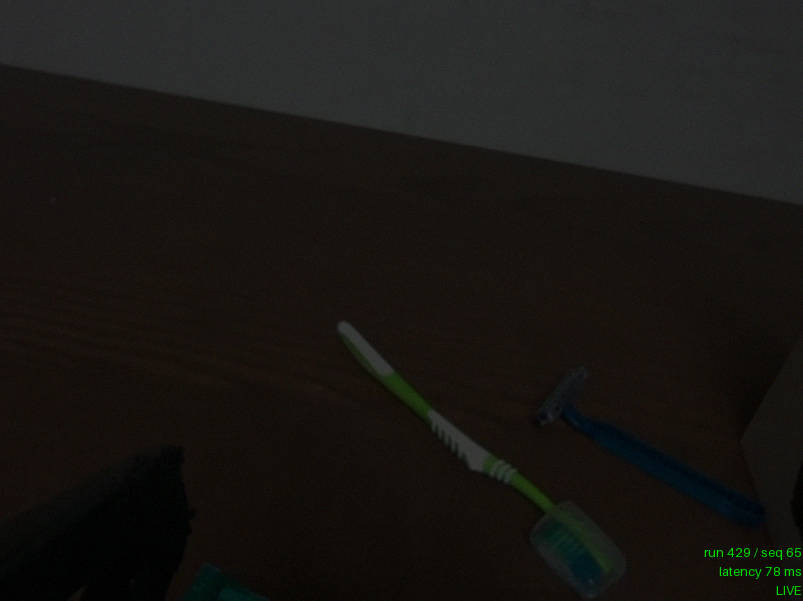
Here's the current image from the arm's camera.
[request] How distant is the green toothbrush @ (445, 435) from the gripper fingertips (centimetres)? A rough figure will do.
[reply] 22 cm
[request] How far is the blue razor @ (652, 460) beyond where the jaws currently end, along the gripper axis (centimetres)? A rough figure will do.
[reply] 17 cm
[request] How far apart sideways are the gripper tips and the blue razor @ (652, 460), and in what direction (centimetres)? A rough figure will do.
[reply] Right by 9 cm
